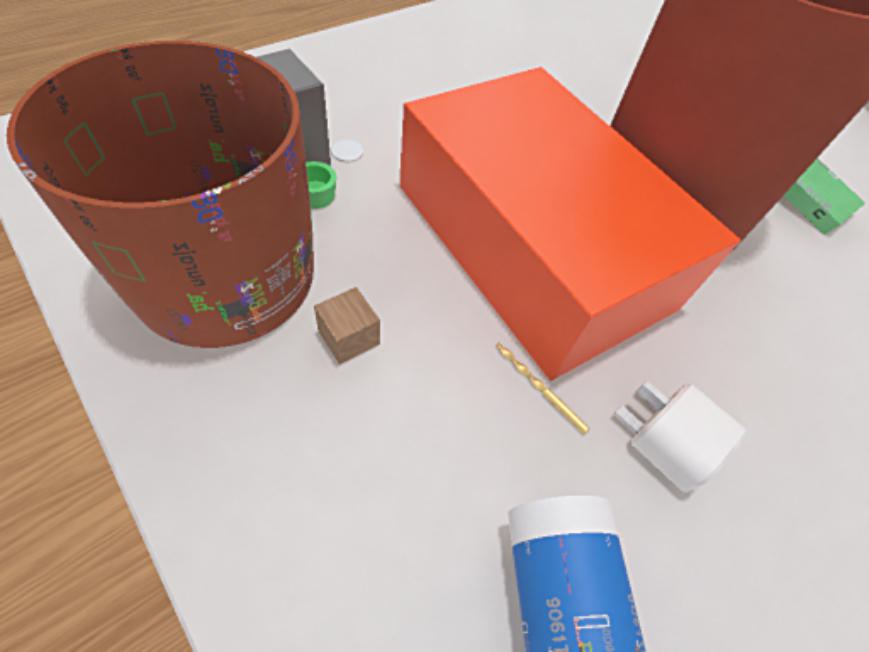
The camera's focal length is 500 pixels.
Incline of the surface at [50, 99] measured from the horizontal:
90 deg
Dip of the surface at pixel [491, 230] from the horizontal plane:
90 deg
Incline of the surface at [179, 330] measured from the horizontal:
85 deg
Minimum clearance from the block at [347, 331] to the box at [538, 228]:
77mm
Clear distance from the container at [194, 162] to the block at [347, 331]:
17mm
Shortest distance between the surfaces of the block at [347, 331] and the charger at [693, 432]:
141mm
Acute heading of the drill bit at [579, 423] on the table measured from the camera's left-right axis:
49 deg
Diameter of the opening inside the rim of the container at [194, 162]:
114mm
